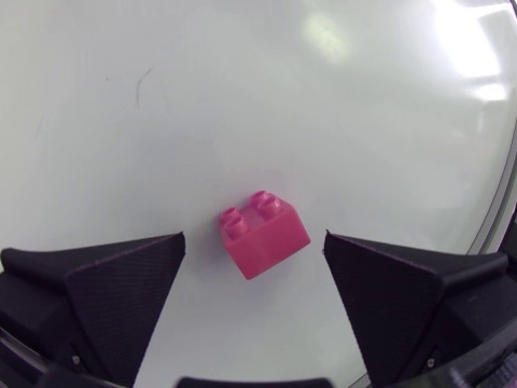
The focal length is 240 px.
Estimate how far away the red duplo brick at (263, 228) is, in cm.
10.3
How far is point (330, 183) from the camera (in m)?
0.138
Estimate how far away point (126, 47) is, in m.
0.102
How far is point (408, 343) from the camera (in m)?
0.049
